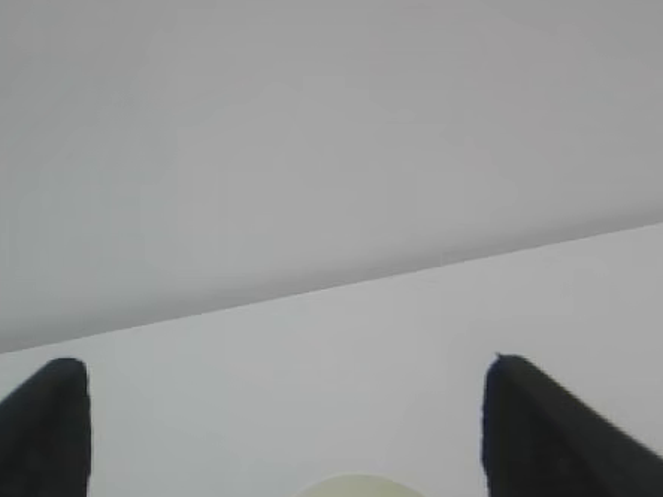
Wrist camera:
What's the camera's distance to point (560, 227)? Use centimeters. Looks like 62.5 centimeters.
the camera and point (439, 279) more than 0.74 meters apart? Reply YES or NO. NO
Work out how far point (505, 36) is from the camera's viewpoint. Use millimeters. About 498 millimeters.
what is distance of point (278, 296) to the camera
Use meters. It's about 0.582 meters away.
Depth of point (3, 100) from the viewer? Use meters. Estimated at 0.428 meters.
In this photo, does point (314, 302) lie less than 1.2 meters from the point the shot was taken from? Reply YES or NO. YES
